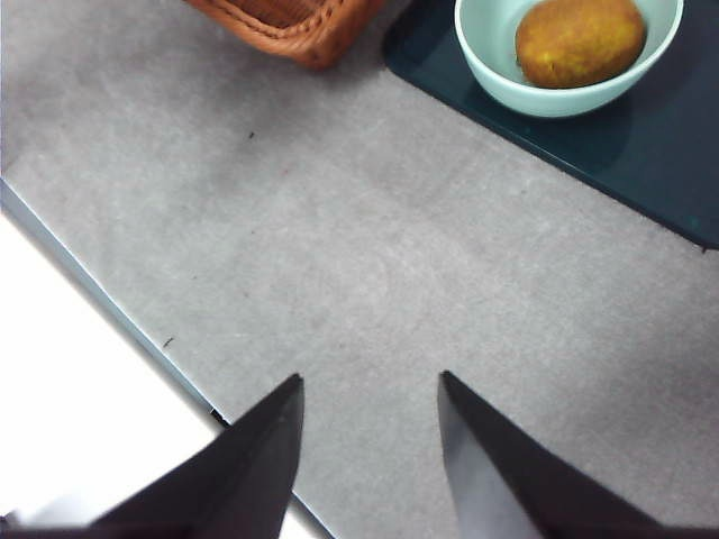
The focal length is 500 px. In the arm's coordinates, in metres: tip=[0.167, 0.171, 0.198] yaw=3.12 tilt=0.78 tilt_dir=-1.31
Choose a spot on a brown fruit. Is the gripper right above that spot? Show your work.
Brown fruit: at (581, 42)
Going straight down, the gripper lands at: (449, 433)
Offset right in the picture ≈ 0.088 m
Offset up in the picture ≈ 0.204 m
Picture right, in the arm's axes = (cos(yaw), sin(yaw)) = (cos(3.12), sin(3.12)) = (-1.000, 0.022)
Picture up, in the arm's axes = (-sin(yaw), cos(yaw)) = (-0.022, -1.000)
Move = offset right · picture right + offset up · picture up = 0.088 · (-1.000, 0.022) + 0.204 · (-0.022, -1.000) = (-0.092, -0.202) m
New position = tip + move = (0.167, 0.171) + (-0.092, -0.202) = (0.075, -0.031) m
Length of the move = √((-0.092)² + (-0.202)²) = 0.222 m
Lined up (within 0.02 m)? 0.222 ≥ 0.02, so no
